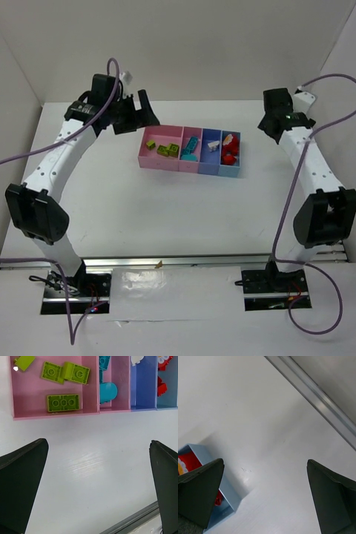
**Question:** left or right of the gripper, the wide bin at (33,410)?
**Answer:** From the hand's current position, the wide bin at (33,410) is to the left.

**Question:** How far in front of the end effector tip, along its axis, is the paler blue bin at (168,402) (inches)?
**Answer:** Depth-wise, along the approach, the paler blue bin at (168,402) lies in front of the fingers by 10 inches.

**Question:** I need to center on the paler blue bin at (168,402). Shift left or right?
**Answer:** Relative to the gripper, the paler blue bin at (168,402) is on the right.

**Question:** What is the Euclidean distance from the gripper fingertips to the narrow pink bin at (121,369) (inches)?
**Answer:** From the end effector fingertips to the narrow pink bin at (121,369) it is 11 inches.

